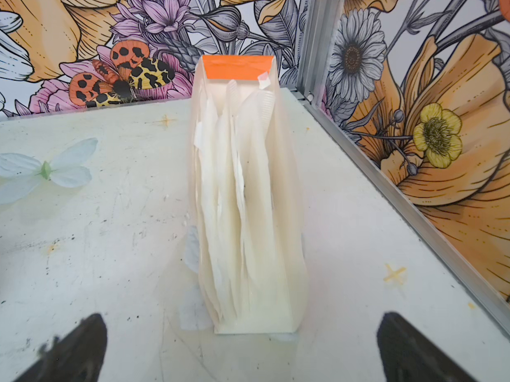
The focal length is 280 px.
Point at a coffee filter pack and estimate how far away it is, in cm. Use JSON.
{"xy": [247, 209], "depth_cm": 15.8}
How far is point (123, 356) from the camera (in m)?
0.18
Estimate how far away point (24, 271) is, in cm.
21.5
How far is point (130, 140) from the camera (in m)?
0.34
